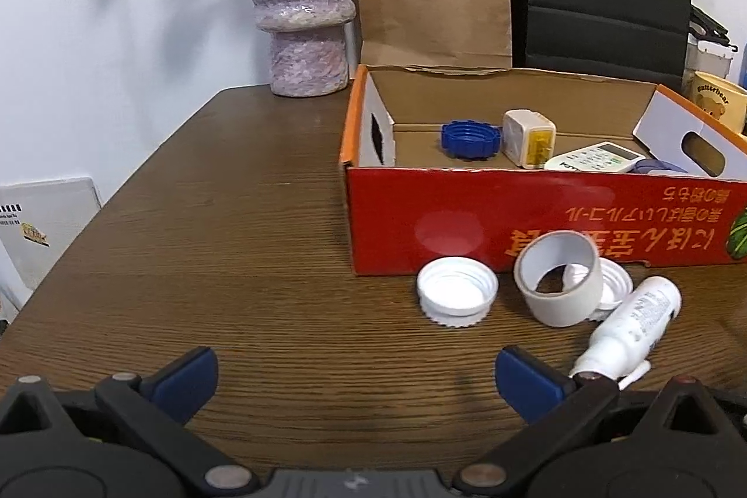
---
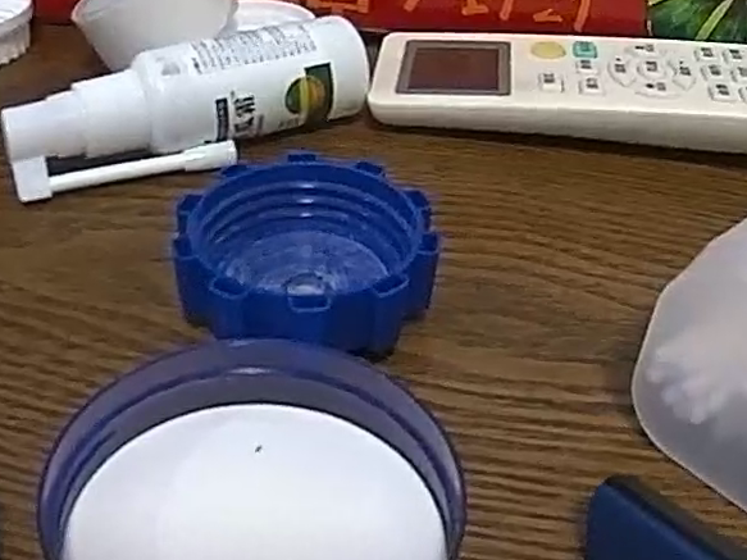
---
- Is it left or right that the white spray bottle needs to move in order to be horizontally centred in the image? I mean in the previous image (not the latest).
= left
